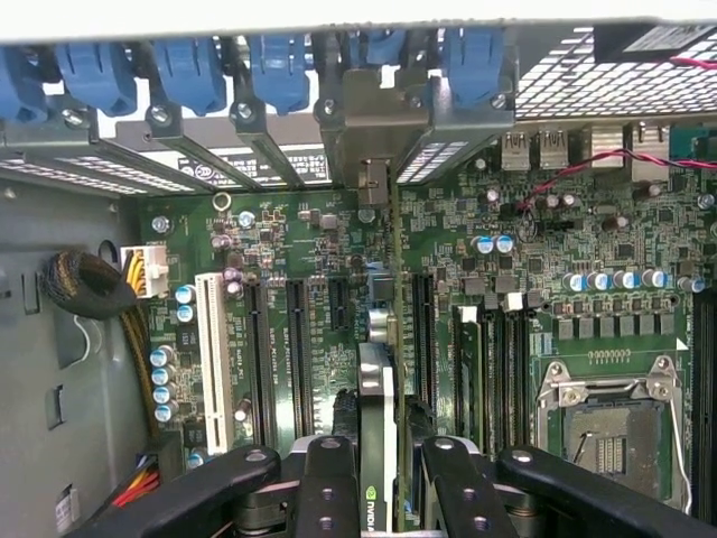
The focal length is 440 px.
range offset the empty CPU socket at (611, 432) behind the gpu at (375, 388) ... 8.9 cm
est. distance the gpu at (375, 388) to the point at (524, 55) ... 10.2 cm
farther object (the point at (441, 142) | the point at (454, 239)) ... the point at (454, 239)
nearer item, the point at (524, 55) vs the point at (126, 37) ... the point at (126, 37)
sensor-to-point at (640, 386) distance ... 22.4 cm
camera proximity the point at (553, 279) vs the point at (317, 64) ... the point at (317, 64)
